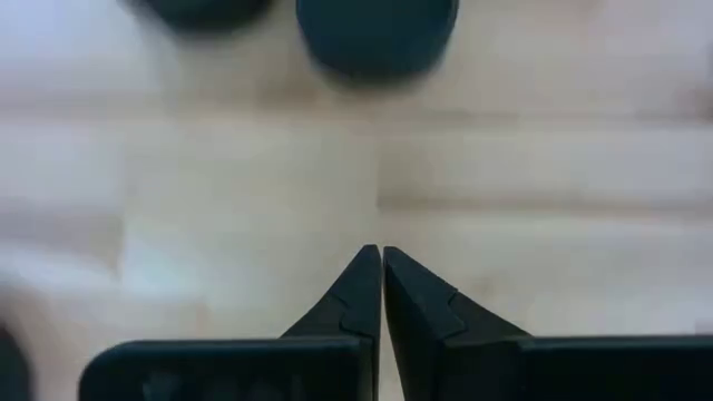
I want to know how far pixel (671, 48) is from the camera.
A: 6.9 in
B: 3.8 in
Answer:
A
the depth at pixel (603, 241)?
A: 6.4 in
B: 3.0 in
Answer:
A
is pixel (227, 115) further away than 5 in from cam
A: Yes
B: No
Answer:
A
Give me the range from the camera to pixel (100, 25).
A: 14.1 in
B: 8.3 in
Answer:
B
